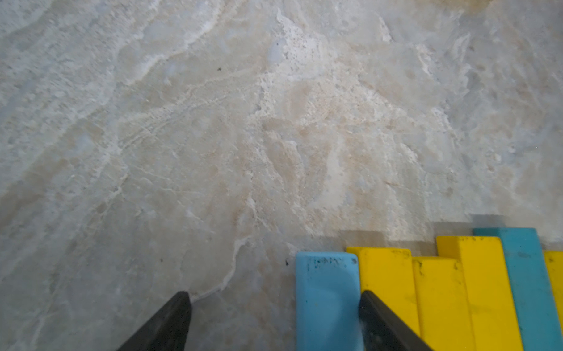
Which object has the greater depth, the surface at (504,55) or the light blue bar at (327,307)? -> The surface at (504,55).
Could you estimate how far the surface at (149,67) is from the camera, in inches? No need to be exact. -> 5 in.
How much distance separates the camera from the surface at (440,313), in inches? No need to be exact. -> 4 in.
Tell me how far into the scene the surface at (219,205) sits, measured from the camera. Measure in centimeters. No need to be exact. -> 11 cm.
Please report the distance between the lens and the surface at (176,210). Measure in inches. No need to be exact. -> 4 in.
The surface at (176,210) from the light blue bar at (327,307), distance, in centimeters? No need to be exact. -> 9 cm.
